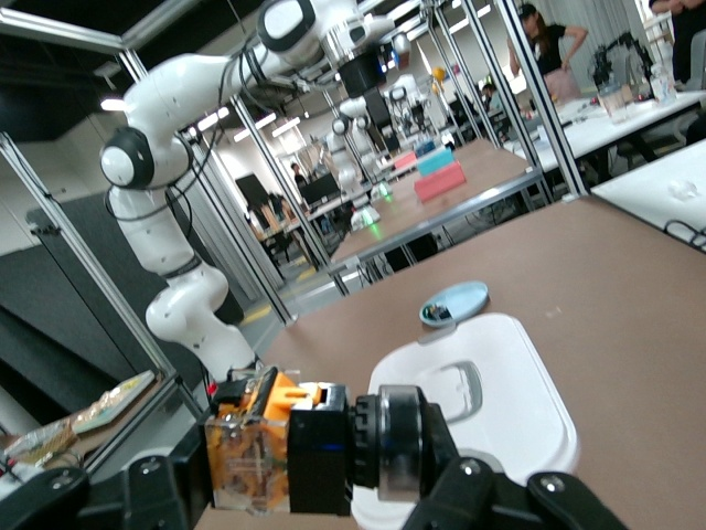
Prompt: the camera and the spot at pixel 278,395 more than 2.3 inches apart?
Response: yes

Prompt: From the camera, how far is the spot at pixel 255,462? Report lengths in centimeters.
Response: 13

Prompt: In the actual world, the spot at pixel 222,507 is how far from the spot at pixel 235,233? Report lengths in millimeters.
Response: 1595

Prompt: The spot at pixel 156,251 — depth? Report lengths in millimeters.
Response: 886

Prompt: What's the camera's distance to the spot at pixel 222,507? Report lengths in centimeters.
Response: 13

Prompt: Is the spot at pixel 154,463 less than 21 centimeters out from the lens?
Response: yes

